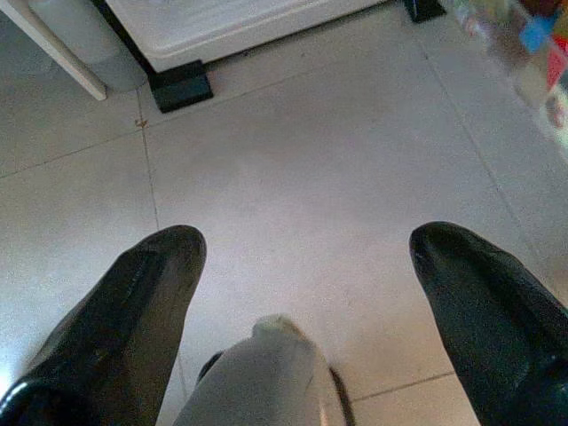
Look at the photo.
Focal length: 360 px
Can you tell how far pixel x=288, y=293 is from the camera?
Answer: 22.4 inches
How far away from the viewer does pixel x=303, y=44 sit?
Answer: 28.3 inches
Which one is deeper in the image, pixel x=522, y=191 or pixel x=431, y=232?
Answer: pixel x=522, y=191
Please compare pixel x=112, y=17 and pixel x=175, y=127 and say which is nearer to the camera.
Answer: pixel x=112, y=17
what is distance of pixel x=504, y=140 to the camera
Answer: 23.5 inches
